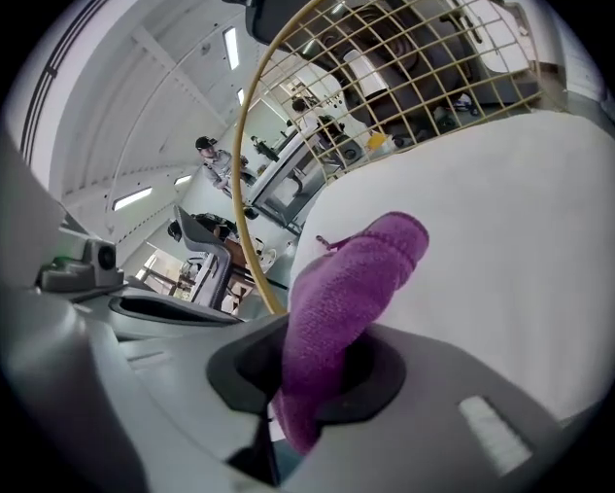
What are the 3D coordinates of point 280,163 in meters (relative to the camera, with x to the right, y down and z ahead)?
(-0.176, -0.532, 0.861)

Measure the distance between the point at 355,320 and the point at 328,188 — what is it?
19.2 cm

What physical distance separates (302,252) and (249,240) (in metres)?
0.069

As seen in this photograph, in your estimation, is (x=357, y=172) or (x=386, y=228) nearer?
(x=386, y=228)

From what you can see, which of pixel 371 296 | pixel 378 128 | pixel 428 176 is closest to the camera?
pixel 371 296

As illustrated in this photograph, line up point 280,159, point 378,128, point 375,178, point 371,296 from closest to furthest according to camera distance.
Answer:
point 371,296, point 375,178, point 378,128, point 280,159

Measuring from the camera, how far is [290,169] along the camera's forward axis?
35.41 inches

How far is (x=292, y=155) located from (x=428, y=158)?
90.3 centimetres

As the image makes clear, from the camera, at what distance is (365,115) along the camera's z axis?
1.349 ft

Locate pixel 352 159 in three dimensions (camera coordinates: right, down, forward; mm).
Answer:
(620, -1204, 1813)

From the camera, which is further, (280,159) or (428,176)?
(280,159)

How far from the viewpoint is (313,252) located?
0.154 metres

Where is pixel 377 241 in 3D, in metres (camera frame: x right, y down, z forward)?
(0.033, -0.002, 0.066)

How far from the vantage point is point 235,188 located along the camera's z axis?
0.189 meters

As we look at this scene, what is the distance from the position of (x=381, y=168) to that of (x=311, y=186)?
106.0cm

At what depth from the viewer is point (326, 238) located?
0.155 metres

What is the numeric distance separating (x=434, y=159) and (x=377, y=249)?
0.170 meters

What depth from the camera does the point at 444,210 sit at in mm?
97

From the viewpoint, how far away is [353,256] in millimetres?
67

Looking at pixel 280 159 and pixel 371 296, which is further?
pixel 280 159

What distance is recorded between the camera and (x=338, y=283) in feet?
0.204

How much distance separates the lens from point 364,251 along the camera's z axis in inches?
2.58
